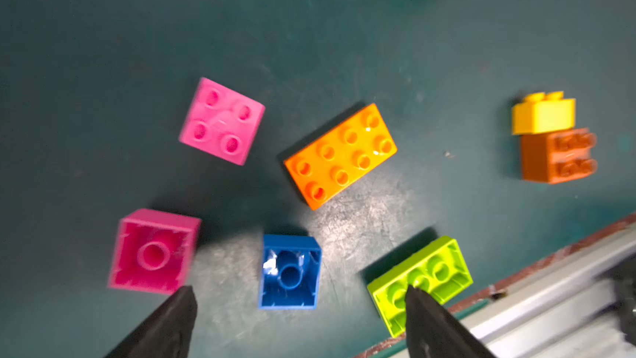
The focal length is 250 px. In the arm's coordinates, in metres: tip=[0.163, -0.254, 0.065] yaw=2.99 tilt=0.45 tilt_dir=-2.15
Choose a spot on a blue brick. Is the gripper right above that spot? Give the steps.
Blue brick: pixel (292, 254)
Spot straight below the gripper: (287, 258)
Error right in the image ≈ 0.003 m
Error up in the image ≈ -0.001 m
Image right, in the arm's axes = (cos(yaw), sin(yaw)) = (cos(2.99), sin(2.99)) = (-0.989, 0.151)
Image up, in the arm's axes = (-sin(yaw), cos(yaw)) = (-0.151, -0.989)
Move = error right × image right + error up × image up = 0.003 × (-0.989, 0.151) + (-0.001) × (-0.151, -0.989) = (-0.003, 0.001) m
New position = tip + move = (0.163, -0.254) + (-0.003, 0.001) = (0.160, -0.253) m
Distance to move = √((-0.003)² + 0.001²) = 0.003 m
Lined up (within 0.02 m)? 0.003 < 0.02, so yes
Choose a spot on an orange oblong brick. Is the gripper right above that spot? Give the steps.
Orange oblong brick: pixel (324, 169)
Spot straight below the gripper: (287, 258)
Error right in the image ≈ 0.024 m
Error up in the image ≈ 0.044 m
Image right, in the arm's axes = (cos(yaw), sin(yaw)) = (cos(2.99), sin(2.99)) = (-0.989, 0.151)
Image up, in the arm's axes = (-sin(yaw), cos(yaw)) = (-0.151, -0.989)
Move = error right × image right + error up × image up = 0.024 × (-0.989, 0.151) + 0.044 × (-0.151, -0.989) = (-0.030, -0.040) m
New position = tip + move = (0.163, -0.254) + (-0.030, -0.040) = (0.133, -0.294) m
Distance to move = √((-0.030)² + (-0.040)²) = 0.050 m
Lined up (within 0.02 m)? 0.050 ≥ 0.02, so no
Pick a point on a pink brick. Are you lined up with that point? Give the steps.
Pink brick: pixel (223, 120)
Spot straight below the gripper: (287, 258)
Error right in the image ≈ -0.032 m
Error up in the image ≈ 0.069 m
Image right, in the arm's axes = (cos(yaw), sin(yaw)) = (cos(2.99), sin(2.99)) = (-0.989, 0.151)
Image up, in the arm's axes = (-sin(yaw), cos(yaw)) = (-0.151, -0.989)
Move = error right × image right + error up × image up = -0.032 × (-0.989, 0.151) + 0.069 × (-0.151, -0.989) = (0.021, -0.073) m
New position = tip + move = (0.163, -0.254) + (0.021, -0.073) = (0.184, -0.327) m
Distance to move = √(0.021² + (-0.073)²) = 0.076 m
Lined up (within 0.02 m)? 0.076 ≥ 0.02, so no
